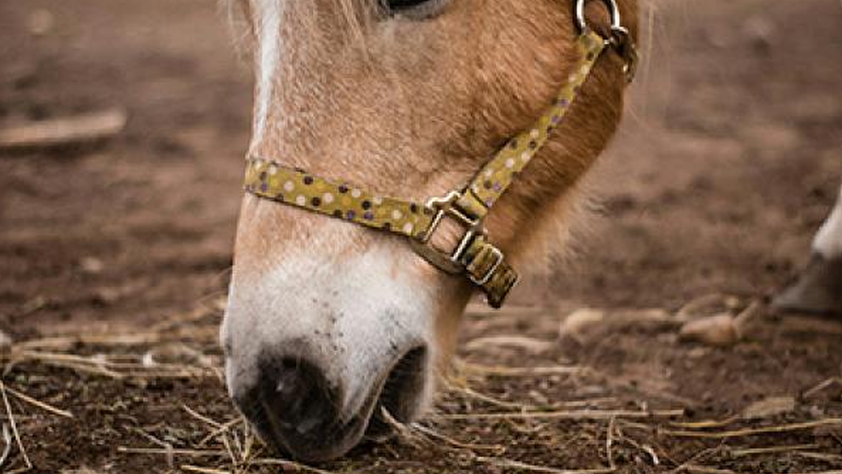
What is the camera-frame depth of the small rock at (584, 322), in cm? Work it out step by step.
Opposite edges: (557, 334), (605, 312)
Actual size across the line of sight ≈ 16.1 cm
Size in the image = sqrt((605 - 557)^2 + (334 - 312)^2) = 53 px
Focal length ≈ 980 px
Distance from the camera = focal length * actual size / size in the image = 980 * 16.1 / 53 = 297.7 cm
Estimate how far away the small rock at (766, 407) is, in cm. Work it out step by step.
Opposite edges: (740, 414), (796, 400)
Actual size across the line of sight ≈ 14.1 cm
Size in the image = sqrt((796 - 740)^2 + (414 - 400)^2) = 58 px
Distance from the camera = focal length * actual size / size in the image = 980 * 14.1 / 58 = 238.2 cm
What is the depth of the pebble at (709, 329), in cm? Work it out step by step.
Opposite edges: (678, 330), (741, 330)
Actual size across the line of sight ≈ 18.0 cm
Size in the image = 741 - 678 = 63 px
Distance from the camera = focal length * actual size / size in the image = 980 * 18.0 / 63 = 280.0 cm
